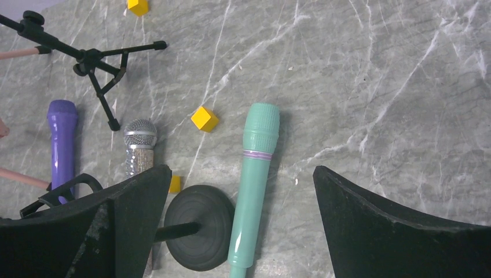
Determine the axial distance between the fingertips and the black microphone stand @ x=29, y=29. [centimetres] That'd be 23.1 cm.
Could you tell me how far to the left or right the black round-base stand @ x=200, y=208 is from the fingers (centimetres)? It's 6.3 cm left.
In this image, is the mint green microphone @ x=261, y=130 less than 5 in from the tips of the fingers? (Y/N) N.
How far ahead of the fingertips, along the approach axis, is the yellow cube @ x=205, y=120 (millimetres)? Close to 167 mm.
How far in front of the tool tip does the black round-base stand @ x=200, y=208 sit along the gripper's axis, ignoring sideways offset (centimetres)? Around 6.5 cm to go.
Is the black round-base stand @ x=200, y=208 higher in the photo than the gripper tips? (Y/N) N.
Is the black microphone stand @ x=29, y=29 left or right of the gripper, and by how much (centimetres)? Roughly 27.9 cm left.
